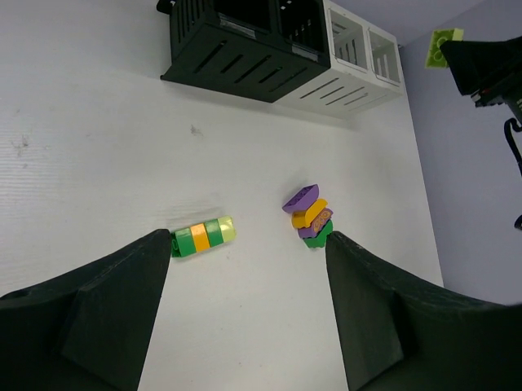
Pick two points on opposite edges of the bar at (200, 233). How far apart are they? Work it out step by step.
Physical size ≈ 3.1 cm
Edges: (198, 224), (205, 249)
Size in pixels = sqrt((205 - 198)^2 + (249 - 224)^2) = 26 px
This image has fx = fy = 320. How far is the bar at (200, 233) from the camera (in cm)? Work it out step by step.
Depth = focal length * physical size / size in pixels = 320 * 3.1 / 26 = 38.2 cm
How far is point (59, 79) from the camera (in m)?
0.344
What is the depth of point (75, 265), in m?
0.327
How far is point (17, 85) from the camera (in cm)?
32.1
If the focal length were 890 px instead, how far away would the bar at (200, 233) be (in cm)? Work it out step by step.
Depth = focal length * physical size / size in pixels = 890 * 3.1 / 26 = 106.1 cm
